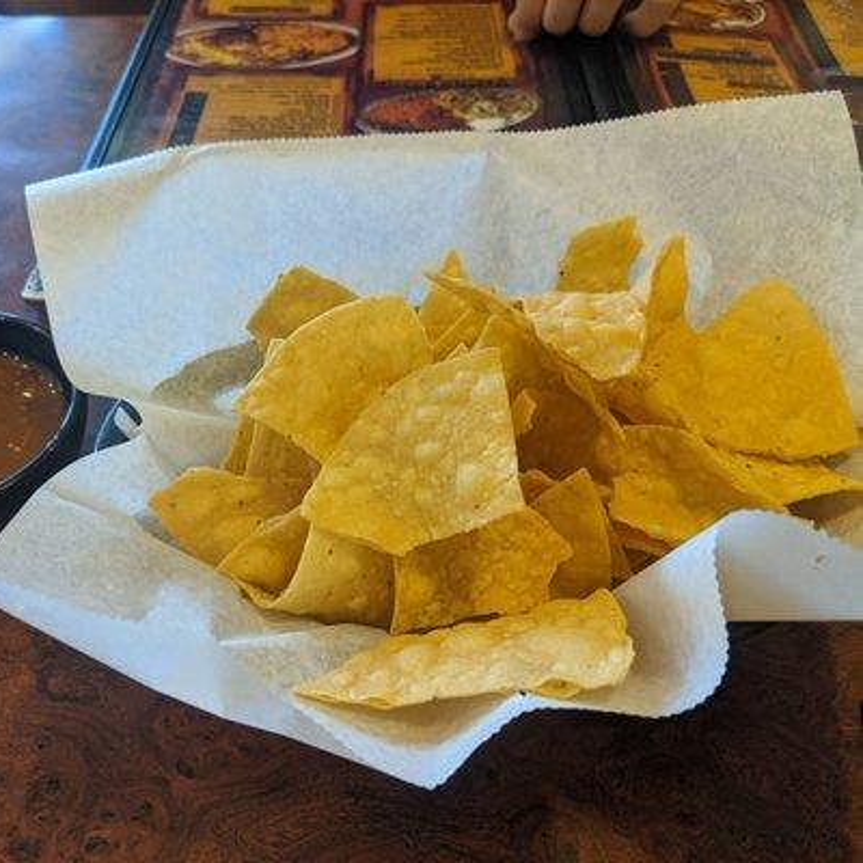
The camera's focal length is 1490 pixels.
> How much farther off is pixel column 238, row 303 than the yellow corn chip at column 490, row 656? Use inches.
Roughly 5.4 in.
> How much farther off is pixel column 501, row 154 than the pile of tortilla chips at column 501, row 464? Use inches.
Roughly 4.7 in.
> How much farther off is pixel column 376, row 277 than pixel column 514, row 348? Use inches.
Roughly 3.2 in.
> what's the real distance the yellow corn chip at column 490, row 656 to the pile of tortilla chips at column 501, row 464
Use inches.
Roughly 2.2 in.
